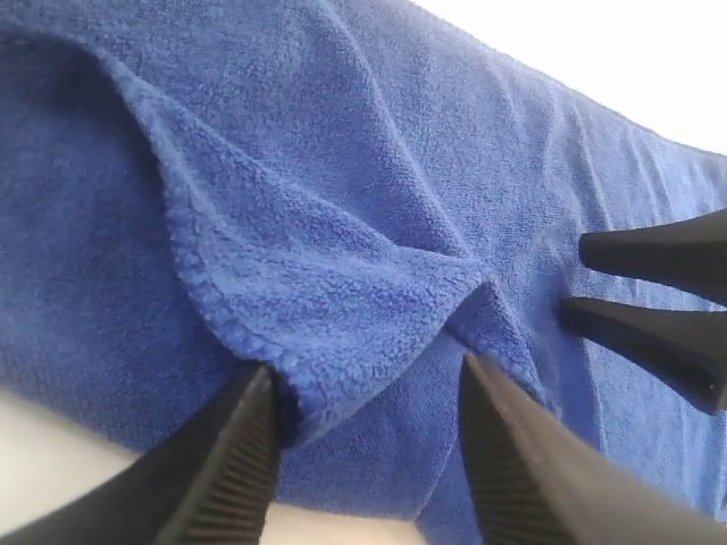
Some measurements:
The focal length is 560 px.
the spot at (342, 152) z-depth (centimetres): 18
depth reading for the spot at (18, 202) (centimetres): 12
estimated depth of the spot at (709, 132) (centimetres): 51
